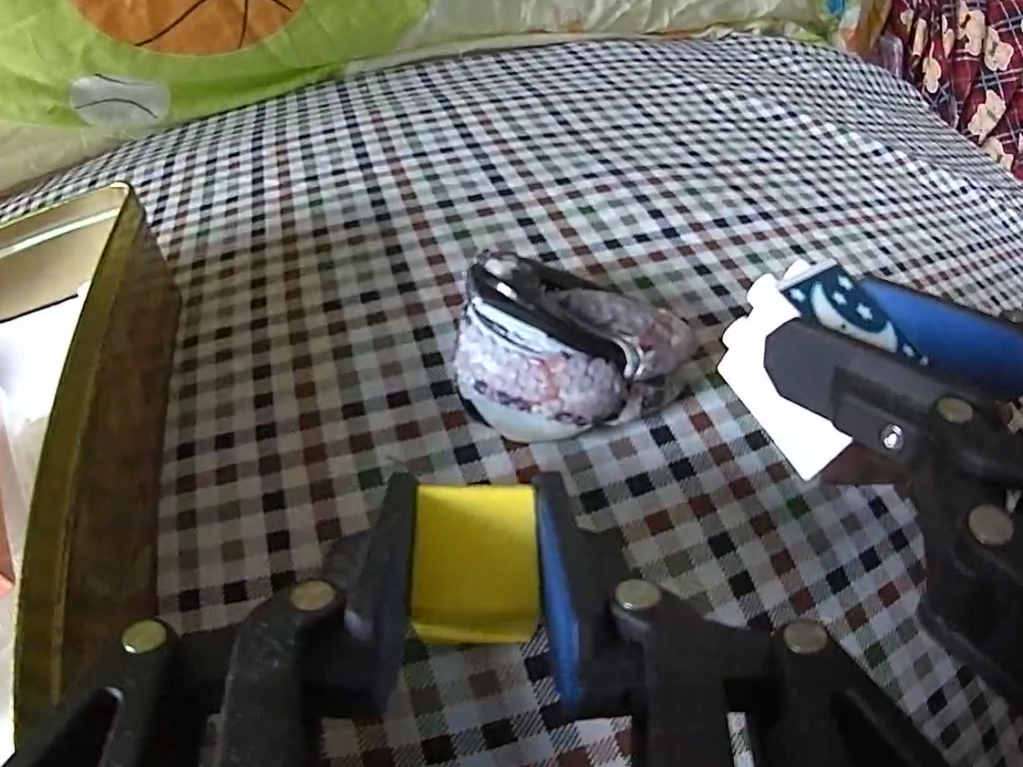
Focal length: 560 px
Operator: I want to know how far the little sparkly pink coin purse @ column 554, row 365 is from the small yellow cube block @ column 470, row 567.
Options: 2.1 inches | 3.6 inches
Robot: 2.1 inches
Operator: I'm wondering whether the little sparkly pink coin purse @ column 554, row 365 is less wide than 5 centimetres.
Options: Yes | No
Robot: No
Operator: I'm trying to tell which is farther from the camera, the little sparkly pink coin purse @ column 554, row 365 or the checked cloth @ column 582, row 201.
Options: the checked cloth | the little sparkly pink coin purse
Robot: the checked cloth
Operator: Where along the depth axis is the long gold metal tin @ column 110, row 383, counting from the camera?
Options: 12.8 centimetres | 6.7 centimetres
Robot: 12.8 centimetres
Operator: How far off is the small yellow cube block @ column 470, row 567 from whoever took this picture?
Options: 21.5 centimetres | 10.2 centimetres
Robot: 10.2 centimetres
